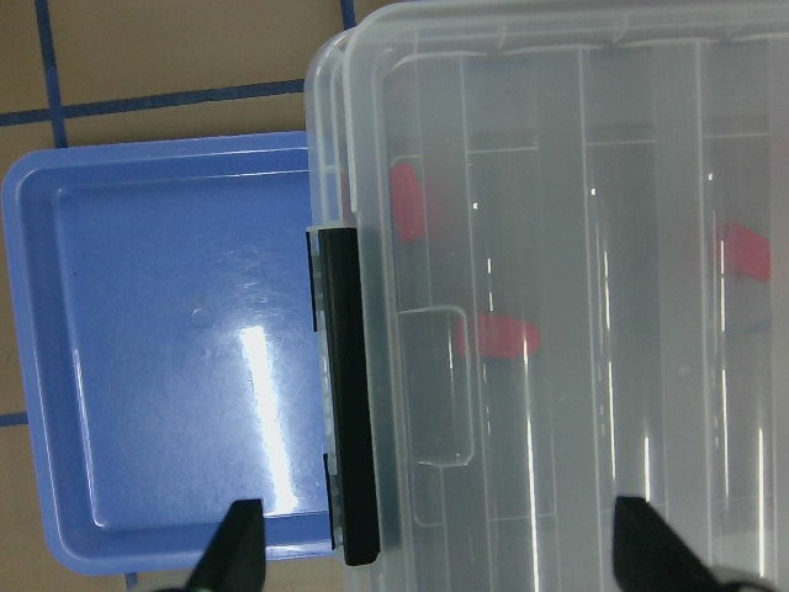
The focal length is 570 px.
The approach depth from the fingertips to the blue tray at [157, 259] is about 31cm.
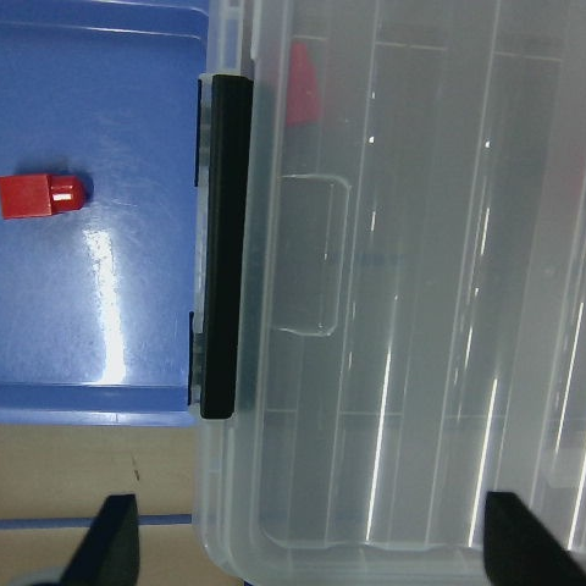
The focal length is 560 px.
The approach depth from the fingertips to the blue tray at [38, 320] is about 31cm.
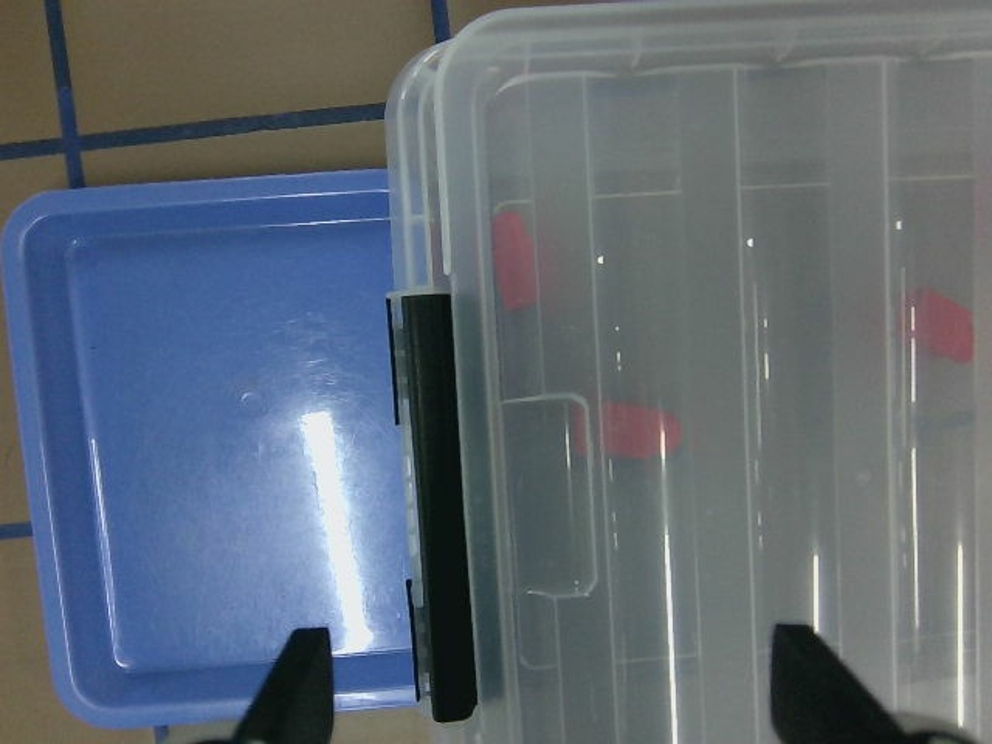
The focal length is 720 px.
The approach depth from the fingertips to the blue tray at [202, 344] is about 30cm.
